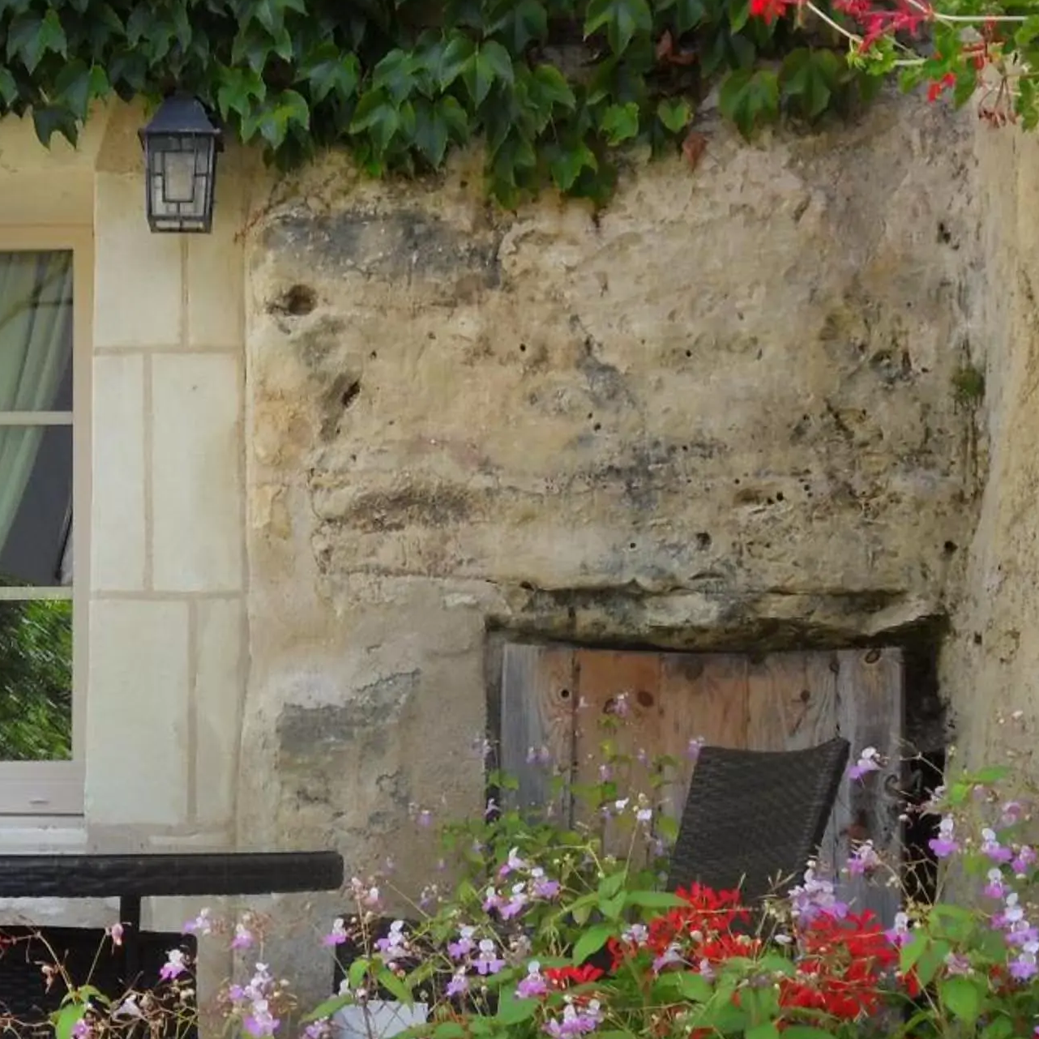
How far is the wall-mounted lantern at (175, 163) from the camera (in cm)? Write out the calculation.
Opposite edges: (181, 93), (178, 233)
Physical size ≈ 26.2 cm
Size in the image = √((181 - 178)² + (233 - 93)²) = 140 px
Focal length ≈ 2270 px
Distance = focal length · physical size / size in the image = 2270 · 26.2 / 140 = 424.8 cm
